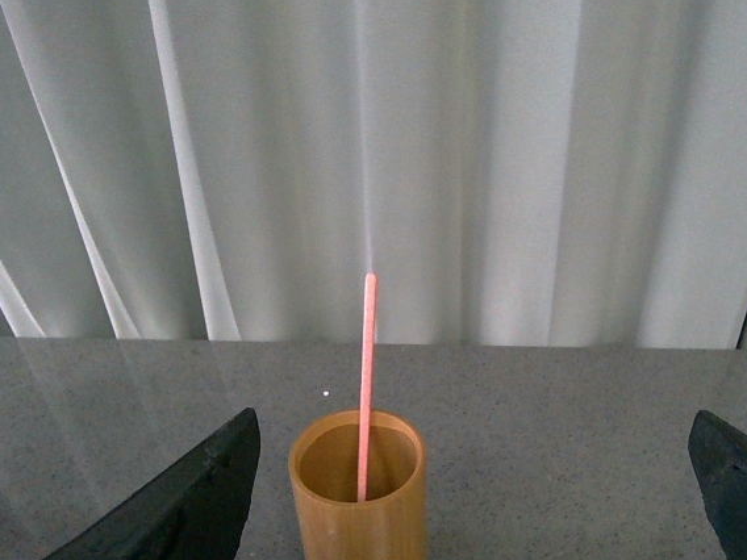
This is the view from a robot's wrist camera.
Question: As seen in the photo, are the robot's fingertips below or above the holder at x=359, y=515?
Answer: above

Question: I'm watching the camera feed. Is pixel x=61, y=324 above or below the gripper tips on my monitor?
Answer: above

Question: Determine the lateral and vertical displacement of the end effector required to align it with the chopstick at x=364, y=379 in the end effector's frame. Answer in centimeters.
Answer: 4.5 centimeters left, 13.9 centimeters down

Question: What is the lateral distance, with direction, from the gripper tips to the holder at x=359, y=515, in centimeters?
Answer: 4.2 centimeters left

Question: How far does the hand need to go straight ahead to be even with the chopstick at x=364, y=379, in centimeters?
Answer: ~19.2 centimeters

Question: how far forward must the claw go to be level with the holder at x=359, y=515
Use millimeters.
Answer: ~111 millimeters

